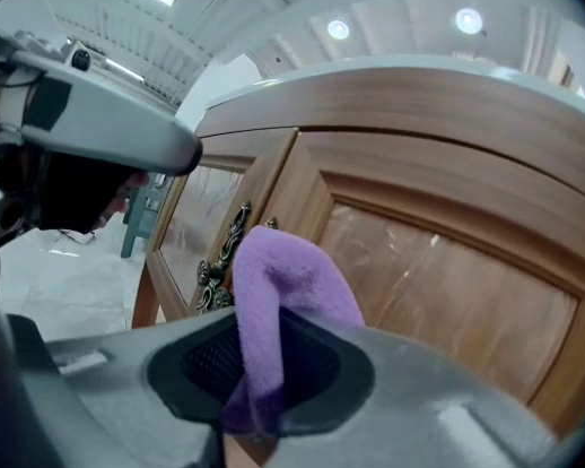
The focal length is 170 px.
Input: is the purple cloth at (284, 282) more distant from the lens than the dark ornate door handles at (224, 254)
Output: no
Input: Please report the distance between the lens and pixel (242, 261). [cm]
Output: 9 centimetres or so.
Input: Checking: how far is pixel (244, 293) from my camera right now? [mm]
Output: Estimated at 81 millimetres.
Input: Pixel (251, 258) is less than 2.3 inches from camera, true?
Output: no
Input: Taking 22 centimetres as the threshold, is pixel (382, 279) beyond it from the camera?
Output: no
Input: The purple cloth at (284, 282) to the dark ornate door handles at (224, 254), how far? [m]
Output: They're about 0.08 metres apart.
